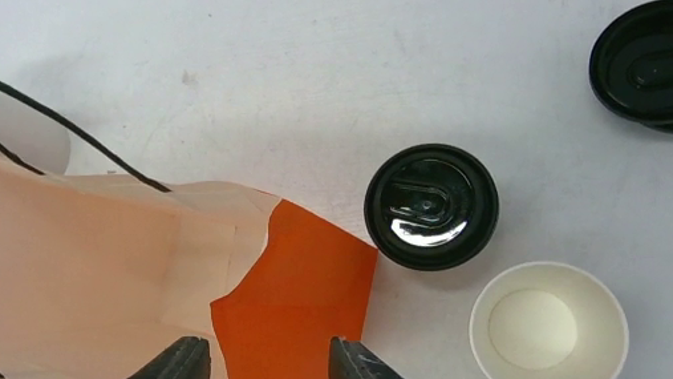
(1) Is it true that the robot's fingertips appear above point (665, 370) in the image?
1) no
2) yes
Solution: 2)
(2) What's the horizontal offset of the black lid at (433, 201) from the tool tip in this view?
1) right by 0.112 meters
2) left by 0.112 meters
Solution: 1)
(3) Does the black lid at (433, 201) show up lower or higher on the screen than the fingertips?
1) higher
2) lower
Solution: 1)
